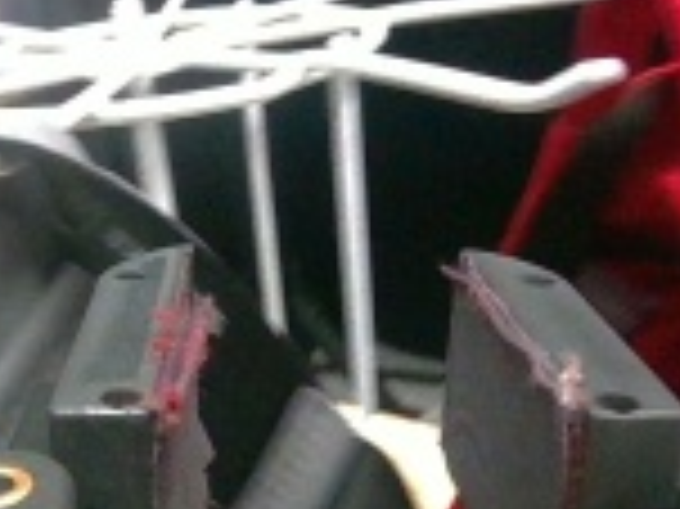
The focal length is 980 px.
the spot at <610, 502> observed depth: 0.08 m
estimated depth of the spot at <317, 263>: 1.86 m
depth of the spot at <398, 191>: 1.86 m
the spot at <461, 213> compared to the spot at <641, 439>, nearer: the spot at <641, 439>
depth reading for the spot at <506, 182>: 1.70 m
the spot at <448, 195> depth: 1.79 m
